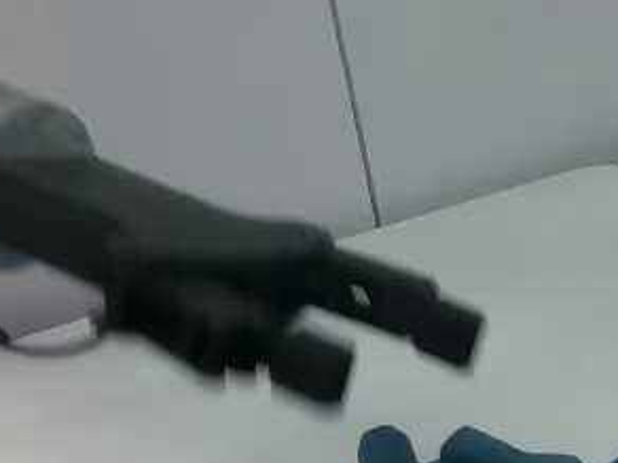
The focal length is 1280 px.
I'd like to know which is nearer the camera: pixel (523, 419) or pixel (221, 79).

pixel (523, 419)

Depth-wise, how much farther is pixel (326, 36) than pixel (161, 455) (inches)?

9.0 in

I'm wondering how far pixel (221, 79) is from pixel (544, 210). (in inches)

9.1 in

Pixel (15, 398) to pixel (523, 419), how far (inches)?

12.4 in

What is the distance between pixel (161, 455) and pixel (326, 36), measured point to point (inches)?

13.5 in

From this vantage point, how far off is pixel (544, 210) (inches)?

33.3 in

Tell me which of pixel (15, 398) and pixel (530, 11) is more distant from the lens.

pixel (530, 11)

